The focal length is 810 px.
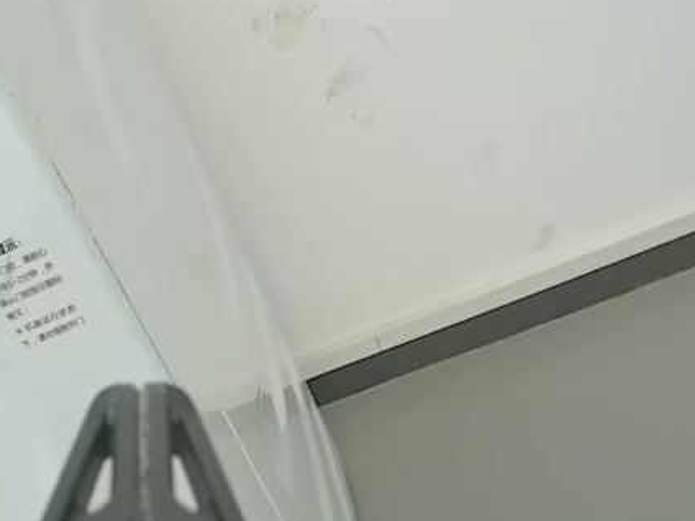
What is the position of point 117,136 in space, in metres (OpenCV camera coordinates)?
(-0.125, -0.070, 0.443)

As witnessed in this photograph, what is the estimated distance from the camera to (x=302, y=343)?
1022 mm

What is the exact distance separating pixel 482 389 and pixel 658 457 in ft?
0.71

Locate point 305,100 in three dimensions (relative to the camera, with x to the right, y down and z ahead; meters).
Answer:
(-0.048, -0.171, 0.912)

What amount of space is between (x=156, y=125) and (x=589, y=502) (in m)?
0.51

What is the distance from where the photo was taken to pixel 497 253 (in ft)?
3.31

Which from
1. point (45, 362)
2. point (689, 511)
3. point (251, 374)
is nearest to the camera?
point (45, 362)

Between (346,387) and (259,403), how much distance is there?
1.679 feet

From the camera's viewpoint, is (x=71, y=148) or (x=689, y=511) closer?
(x=71, y=148)

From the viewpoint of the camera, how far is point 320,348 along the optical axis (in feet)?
3.36

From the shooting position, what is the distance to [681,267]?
1.04 meters

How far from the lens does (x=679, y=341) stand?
93.3 centimetres

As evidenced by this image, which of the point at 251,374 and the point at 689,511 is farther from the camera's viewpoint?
the point at 689,511

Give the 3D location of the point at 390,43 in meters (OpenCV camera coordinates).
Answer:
(0.038, -0.221, 0.903)

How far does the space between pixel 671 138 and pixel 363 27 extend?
0.35m

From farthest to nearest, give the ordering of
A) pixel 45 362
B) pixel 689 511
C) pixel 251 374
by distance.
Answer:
pixel 689 511
pixel 251 374
pixel 45 362

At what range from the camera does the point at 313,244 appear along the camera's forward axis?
976 millimetres

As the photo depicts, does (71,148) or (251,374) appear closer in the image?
(71,148)

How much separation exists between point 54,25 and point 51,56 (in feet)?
0.15

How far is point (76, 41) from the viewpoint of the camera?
43.8 centimetres

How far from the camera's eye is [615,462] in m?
0.81

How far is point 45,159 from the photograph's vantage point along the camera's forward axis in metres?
0.29

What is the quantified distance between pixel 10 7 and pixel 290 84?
585mm
